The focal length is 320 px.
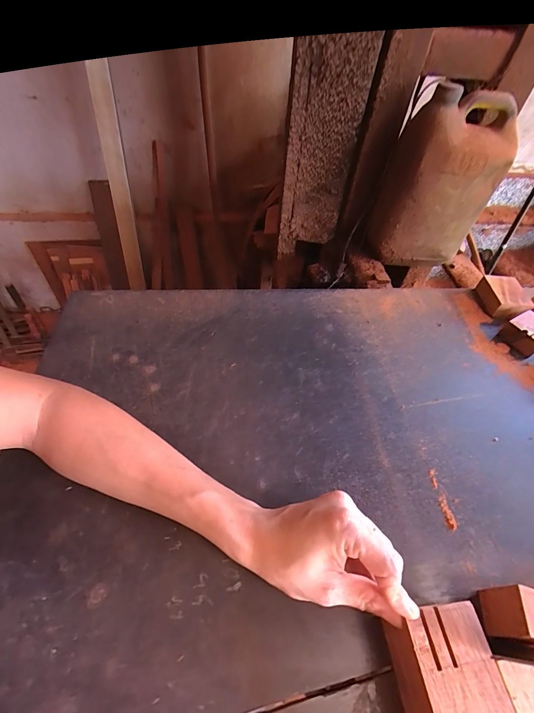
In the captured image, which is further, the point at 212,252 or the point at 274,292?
the point at 212,252

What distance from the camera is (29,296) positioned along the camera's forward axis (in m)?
1.367

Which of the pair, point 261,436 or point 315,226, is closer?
point 261,436

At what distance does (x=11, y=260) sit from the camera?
1.232 m

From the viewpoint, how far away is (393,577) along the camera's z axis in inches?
8.95

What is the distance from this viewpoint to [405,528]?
0.320 meters

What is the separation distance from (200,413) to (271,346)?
138 mm

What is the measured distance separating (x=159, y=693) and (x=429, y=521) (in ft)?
0.896

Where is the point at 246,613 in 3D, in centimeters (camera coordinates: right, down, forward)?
(-1.7, 21.8, 27.2)

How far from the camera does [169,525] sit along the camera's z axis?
30.7cm

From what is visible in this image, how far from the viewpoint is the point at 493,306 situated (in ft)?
1.705

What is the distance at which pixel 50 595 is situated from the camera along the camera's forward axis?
0.270m

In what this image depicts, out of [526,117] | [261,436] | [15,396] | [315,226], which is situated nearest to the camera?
[15,396]

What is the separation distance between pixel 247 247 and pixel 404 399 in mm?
936

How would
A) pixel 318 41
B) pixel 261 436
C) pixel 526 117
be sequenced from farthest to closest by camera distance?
pixel 526 117 → pixel 318 41 → pixel 261 436

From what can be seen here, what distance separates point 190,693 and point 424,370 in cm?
41.9

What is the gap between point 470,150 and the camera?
516mm

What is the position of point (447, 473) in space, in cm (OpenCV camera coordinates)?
(20.2, 13.1, 35.8)

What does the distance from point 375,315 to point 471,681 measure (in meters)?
0.411

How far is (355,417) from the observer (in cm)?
39.3

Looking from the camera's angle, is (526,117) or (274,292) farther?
(526,117)

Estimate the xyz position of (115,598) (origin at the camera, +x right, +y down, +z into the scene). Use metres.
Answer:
(-0.129, 0.206, 0.272)

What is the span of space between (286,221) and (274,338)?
351mm
